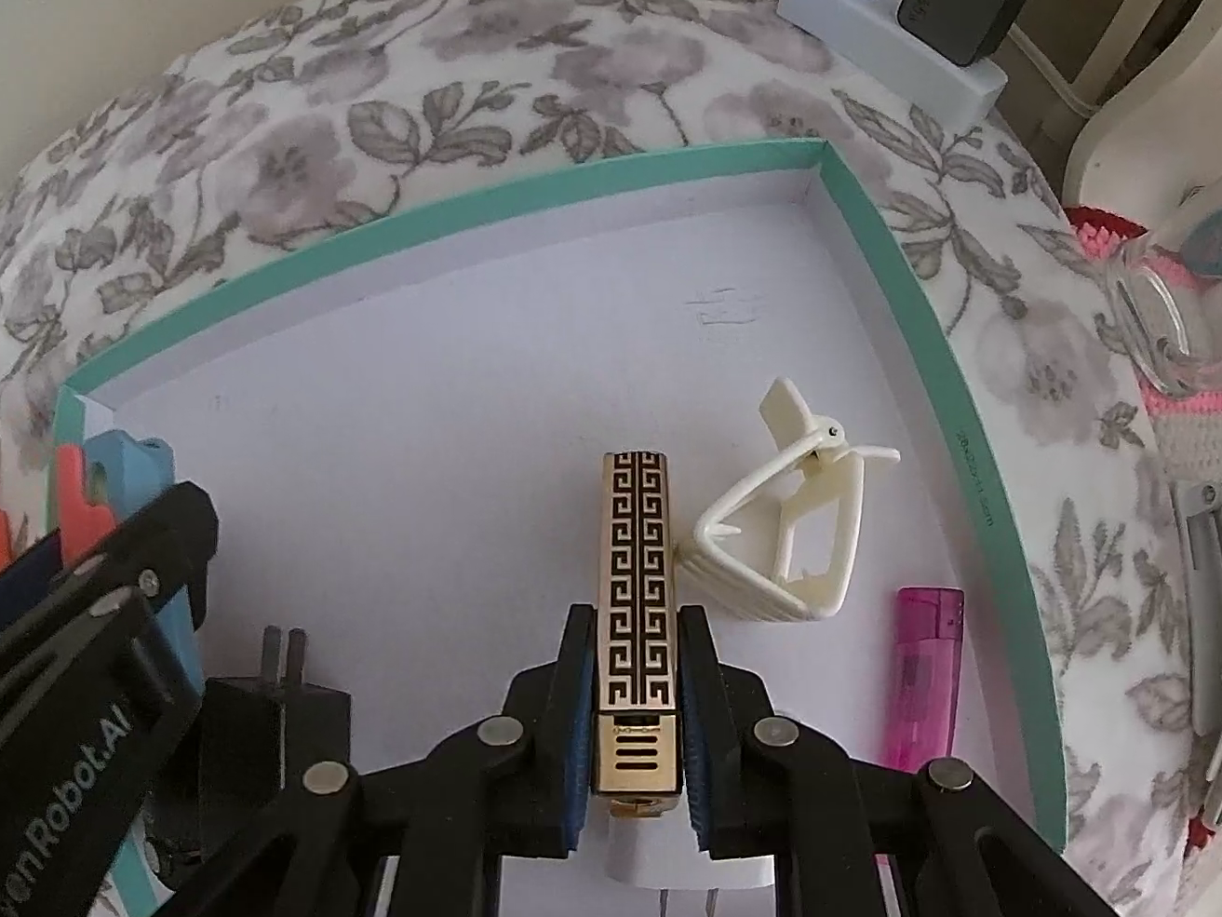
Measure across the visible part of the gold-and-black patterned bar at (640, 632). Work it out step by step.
Physical size ≈ 1.5 cm
Edge pixels: (597, 634), (675, 631)
Size in the image = √((675 − 597)² + (634 − 631)²) = 78 px
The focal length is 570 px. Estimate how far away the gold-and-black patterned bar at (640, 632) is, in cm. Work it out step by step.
Distance from the camera = focal length × physical size / size in the image = 570 × 1.5 / 78 = 11.0 cm
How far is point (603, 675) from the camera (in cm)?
9.9
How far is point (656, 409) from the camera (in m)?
0.163
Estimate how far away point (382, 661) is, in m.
0.145
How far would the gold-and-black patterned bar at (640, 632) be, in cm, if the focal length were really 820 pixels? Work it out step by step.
Distance from the camera = focal length × physical size / size in the image = 820 × 1.5 / 78 = 15.8 cm
